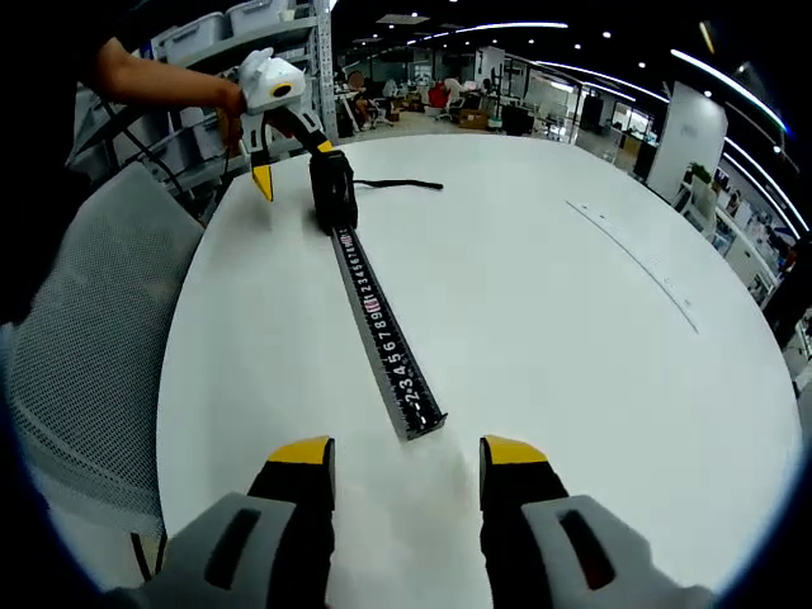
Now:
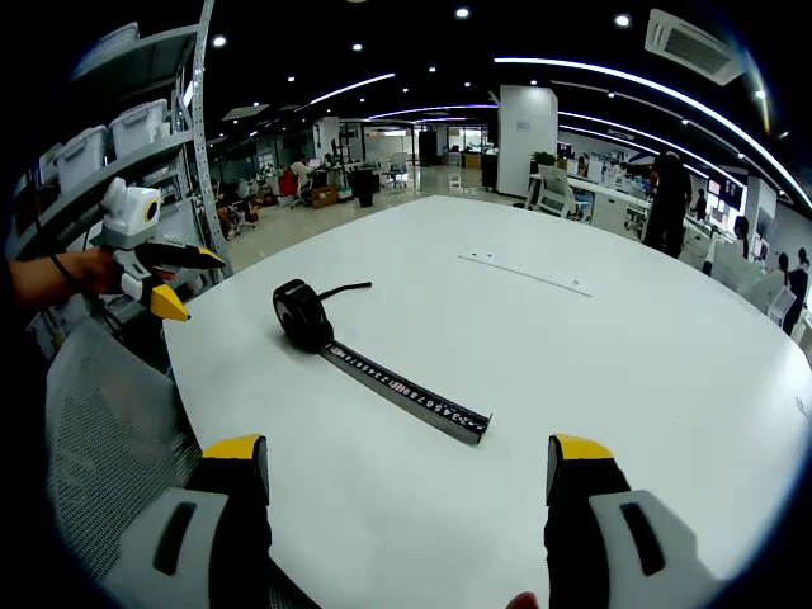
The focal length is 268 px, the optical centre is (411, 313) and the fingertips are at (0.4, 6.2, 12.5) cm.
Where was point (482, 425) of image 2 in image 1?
[430, 421]
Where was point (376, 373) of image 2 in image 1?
[362, 278]
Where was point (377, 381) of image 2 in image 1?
[356, 287]
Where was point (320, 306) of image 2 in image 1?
[347, 180]
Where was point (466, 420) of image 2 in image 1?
[414, 398]
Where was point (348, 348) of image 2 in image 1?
[358, 240]
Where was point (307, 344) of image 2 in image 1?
[323, 220]
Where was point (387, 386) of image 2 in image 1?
[361, 299]
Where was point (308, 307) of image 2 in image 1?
[337, 178]
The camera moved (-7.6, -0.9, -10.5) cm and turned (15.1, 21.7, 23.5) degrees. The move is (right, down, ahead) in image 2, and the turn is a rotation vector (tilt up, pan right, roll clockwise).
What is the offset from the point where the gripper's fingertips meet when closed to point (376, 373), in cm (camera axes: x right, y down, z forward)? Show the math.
In image 1: (362, 278)
Lens distortion: small
With the camera's turn undone = (362, 278) rotated by (-15.1, -21.7, -23.5) degrees = (248, 398)
Shift in x = 248 − 376 = -128 px
Pixels from centre = 248 − 411 = -163 px
Depth = (focal length × move right − pixels from centre × move ahead) ÷ shift = (268 × (-7.6) − (-163) × (-10.5)) ÷ (-128) = (-2036.8 − 1711.5) ÷ (-128) = -3748.3 ÷ (-128) = 29.3 cm
Right of the camera ≈ -3.9 cm
Down from the camera ≈ 6.7 cm
From the fingertips = (right, down, depth) − fingertips = (-3.9, 6.7, 29.3) − (0.4, 6.2, 12.5) = (-4.3, 0.5, 16.8) cm
Between the fingers? no
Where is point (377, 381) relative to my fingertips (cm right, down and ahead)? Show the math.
In image 1: (356, 287)
Lens distortion: small
With the camera's turn undone = (356, 287) rotated by (-15.1, -21.7, -23.5) degrees = (243, 412)
Shift in x = 243 − 377 = -134 px
Pixels from centre = 243 − 411 = -168 px
Depth = (focal length × move right − pixels from centre × move ahead) ÷ shift = (268 × (-7.6) − (-168) × (-10.5)) ÷ (-134) = (-2036.8 − 1764) ÷ (-134) = -3800.8 ÷ (-134) = 28.4 cm
Right of the camera = (x − centre x) × depth ÷ focal length = (377 − 411) × 28.4 ÷ 268 = -3.6 cm
Down from the camera = (y − centre y) × depth ÷ focal length = (381 − 313) × 28.4 ÷ 268 = 7.2 cm
From the fingertips = (right, down, depth) − fingertips = (-3.6, 7.2, 28.4) − (0.4, 6.2, 12.5) = (-4.0, 1.0, 15.9) cm
Between the fingers? no
